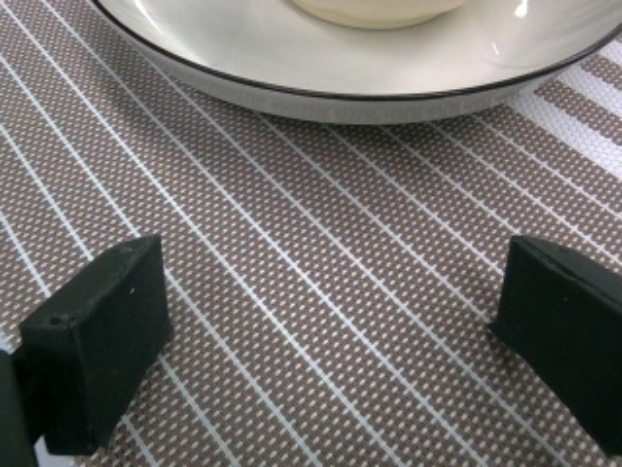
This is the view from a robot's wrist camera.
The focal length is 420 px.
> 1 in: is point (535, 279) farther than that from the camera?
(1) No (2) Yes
(2)
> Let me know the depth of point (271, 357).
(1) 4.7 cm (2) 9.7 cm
(2)
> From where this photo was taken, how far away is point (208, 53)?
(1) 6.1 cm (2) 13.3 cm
(2)
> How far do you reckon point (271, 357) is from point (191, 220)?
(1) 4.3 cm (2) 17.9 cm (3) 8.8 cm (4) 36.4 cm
(1)
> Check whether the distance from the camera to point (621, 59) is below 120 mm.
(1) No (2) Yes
(1)
